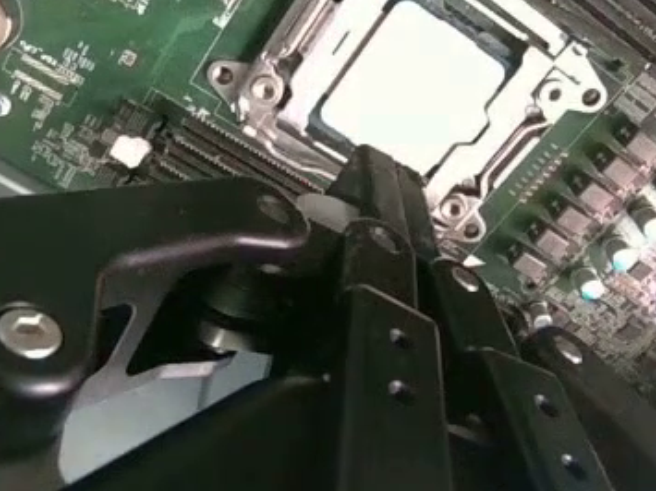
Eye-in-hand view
Q1. does the spot at [298, 314] exceed 200 mm in distance from the camera
(yes/no)
A1. No

Q2. What is the distance between the camera and the spot at [209, 338]? Reply in plain English.
A2. The spot at [209, 338] lies at roughly 109 mm from the camera.

Q3. The spot at [289, 141] or the spot at [621, 469], which one's closer? Reply in plain English.
A3. Between the spot at [289, 141] and the spot at [621, 469], the nearer to the camera turns out to be the spot at [621, 469].

Q4. Determine the distance from the spot at [289, 141] to the spot at [385, 421]. Reply in plain English.
A4. Taking depth into account, the spot at [289, 141] and the spot at [385, 421] are 159 mm apart.

Q5. Is the camera more than 100 mm away from the spot at [385, 421]? (yes/no)
A5. No

